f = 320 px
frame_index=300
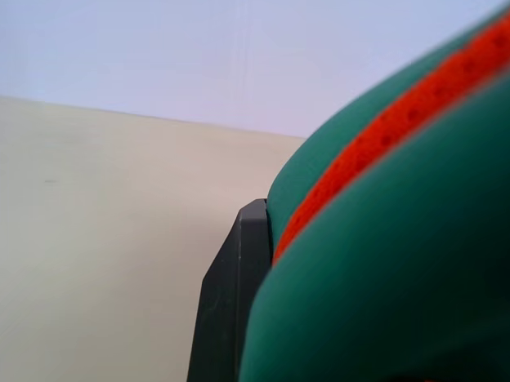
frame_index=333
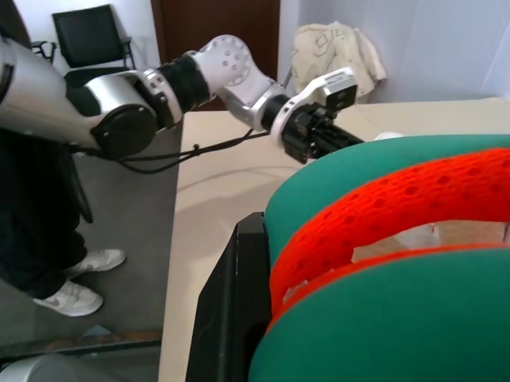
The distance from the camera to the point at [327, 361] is 50 millimeters.
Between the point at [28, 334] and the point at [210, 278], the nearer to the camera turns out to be the point at [210, 278].
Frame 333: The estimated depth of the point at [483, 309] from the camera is 48 millimeters.
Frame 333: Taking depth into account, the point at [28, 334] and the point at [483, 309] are 1195 millimeters apart.
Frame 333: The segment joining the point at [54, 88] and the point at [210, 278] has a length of 276 millimeters.
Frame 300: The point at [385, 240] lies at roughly 66 millimeters from the camera.
